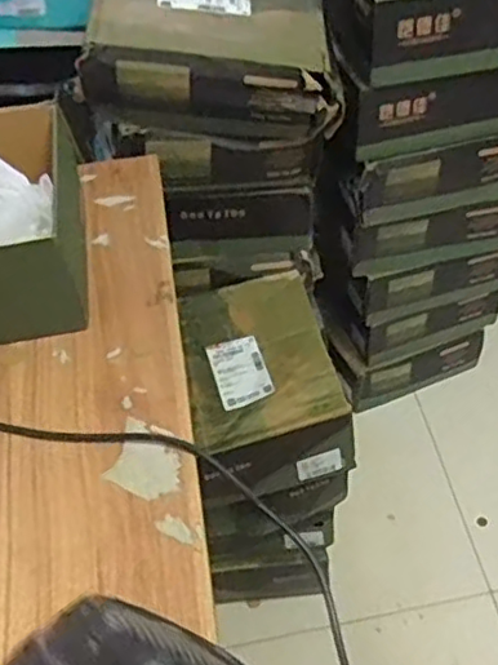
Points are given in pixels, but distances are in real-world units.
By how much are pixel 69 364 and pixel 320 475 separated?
43.2cm

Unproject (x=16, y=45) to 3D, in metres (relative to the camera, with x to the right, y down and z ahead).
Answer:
(-0.514, -0.634, 1.730)

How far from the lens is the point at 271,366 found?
1.073 meters

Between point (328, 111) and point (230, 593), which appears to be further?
point (230, 593)

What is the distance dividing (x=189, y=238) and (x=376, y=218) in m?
0.318

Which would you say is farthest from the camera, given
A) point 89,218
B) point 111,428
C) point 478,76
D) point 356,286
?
point 356,286

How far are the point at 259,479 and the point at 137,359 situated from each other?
1.055ft

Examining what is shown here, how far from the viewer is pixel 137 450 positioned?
0.708 metres

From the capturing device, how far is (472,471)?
149.2 cm

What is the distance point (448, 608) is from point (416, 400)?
47.5 cm

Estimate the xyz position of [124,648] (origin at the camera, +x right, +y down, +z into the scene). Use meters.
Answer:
(-0.027, 0.068, 0.158)

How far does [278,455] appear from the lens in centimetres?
101.4

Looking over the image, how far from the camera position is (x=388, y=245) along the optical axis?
52.21 inches

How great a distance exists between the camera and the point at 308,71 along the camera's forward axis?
1.020 m

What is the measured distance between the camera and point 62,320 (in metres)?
0.787

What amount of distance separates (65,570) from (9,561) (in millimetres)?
51

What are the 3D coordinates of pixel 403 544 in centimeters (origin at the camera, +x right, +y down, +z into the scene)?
(30.6, 42.0, 141.5)

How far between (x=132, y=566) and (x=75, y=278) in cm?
31.1

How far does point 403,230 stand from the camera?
130.4cm

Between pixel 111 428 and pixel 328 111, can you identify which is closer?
pixel 111 428

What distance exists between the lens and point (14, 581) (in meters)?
0.626

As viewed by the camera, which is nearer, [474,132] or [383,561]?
[474,132]

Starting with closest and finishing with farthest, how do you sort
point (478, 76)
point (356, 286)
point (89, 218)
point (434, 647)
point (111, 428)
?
1. point (111, 428)
2. point (89, 218)
3. point (478, 76)
4. point (434, 647)
5. point (356, 286)
